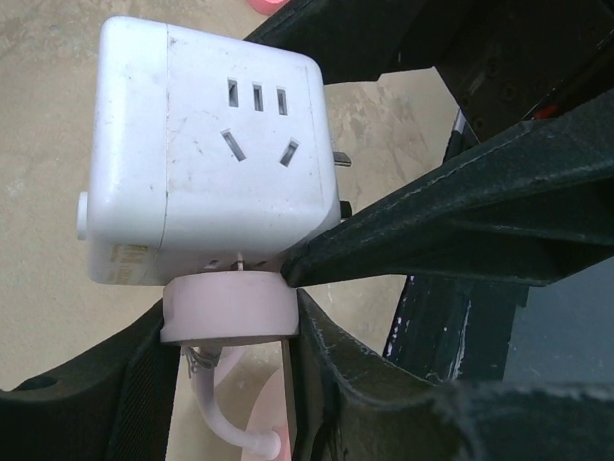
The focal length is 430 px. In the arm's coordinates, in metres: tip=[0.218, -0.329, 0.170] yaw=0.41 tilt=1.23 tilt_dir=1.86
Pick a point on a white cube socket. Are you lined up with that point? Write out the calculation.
White cube socket: at (209, 196)
Going straight down, the gripper lands at: (238, 295)
Gap right in the image ≈ -0.025 m
Gap up in the image ≈ 0.008 m
Image right, in the arm's axes = (cos(yaw), sin(yaw)) = (cos(0.41), sin(0.41)) = (0.917, 0.399)
Image up, in the arm's axes = (-sin(yaw), cos(yaw)) = (-0.399, 0.917)
Move = gap right · image right + gap up · image up = -0.025 · (0.917, 0.399) + 0.008 · (-0.399, 0.917) = (-0.026, -0.003) m
Target = tip + move = (0.218, -0.329) + (-0.026, -0.003) = (0.192, -0.332) m
Distance to move = √((-0.026)² + (-0.003)²) = 0.026 m
Lined up (within 0.02 m)? 0.026 ≥ 0.02, so no
